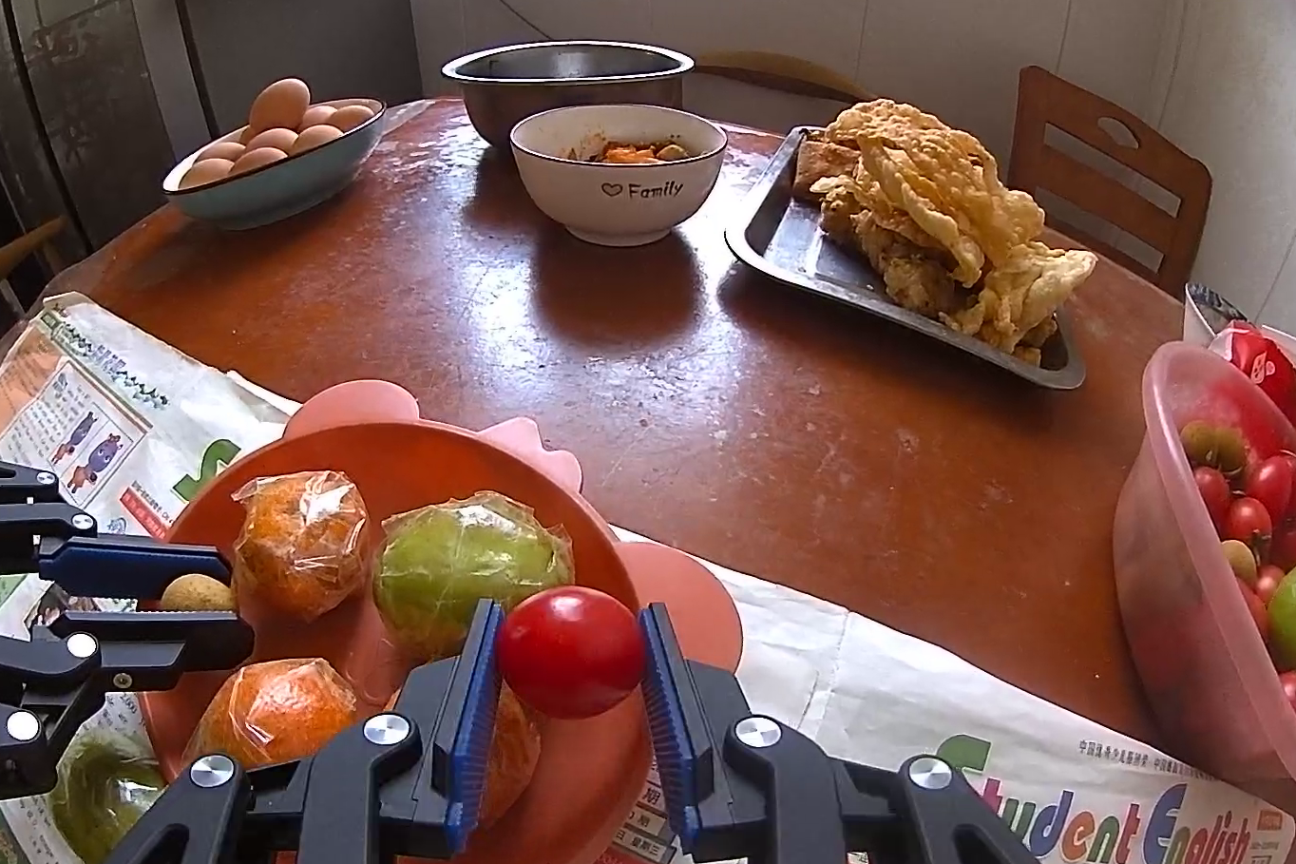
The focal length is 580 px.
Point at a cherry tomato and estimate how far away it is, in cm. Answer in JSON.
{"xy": [570, 651], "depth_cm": 10.3}
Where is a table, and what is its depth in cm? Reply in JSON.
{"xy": [673, 383], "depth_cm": 22.6}
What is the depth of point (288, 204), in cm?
33.8
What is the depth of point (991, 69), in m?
0.628
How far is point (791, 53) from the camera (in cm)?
78.1
